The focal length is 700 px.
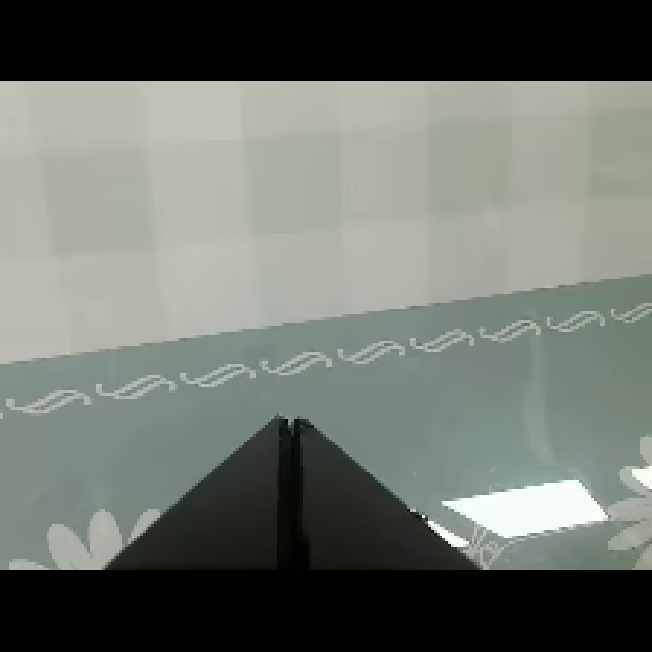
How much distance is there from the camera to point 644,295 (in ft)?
1.15

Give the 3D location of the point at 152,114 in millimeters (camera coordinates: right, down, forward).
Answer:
(-59, -87, 272)

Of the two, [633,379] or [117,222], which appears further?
[633,379]

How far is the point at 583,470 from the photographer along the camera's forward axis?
365 mm

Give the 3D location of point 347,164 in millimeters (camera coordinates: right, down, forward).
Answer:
(19, -73, 296)

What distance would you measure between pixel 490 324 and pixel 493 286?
1.8 cm

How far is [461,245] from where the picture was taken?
31.9cm

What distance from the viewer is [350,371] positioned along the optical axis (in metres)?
0.32

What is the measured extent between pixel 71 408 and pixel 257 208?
114 millimetres

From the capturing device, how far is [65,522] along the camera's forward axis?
300 millimetres

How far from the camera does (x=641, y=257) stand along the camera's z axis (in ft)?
1.13

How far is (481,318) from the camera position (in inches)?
12.99

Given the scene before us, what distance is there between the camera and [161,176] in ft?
0.91

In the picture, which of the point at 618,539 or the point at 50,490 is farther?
the point at 618,539

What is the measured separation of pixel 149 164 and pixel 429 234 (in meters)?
0.12

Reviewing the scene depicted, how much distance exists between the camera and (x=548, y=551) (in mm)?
371

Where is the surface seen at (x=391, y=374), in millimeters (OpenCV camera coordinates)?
(41, 17, 325)

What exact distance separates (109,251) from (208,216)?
4.2cm

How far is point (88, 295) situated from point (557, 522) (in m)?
0.26

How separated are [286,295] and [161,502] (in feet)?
0.35
